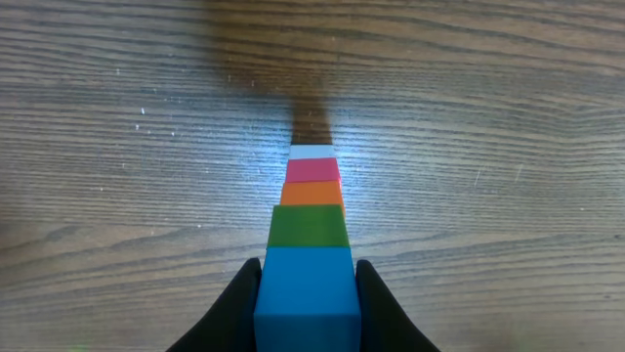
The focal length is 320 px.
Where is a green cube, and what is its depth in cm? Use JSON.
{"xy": [307, 225], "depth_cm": 10.3}
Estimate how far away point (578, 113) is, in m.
0.19
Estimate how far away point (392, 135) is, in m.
0.19
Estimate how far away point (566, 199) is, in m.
0.21
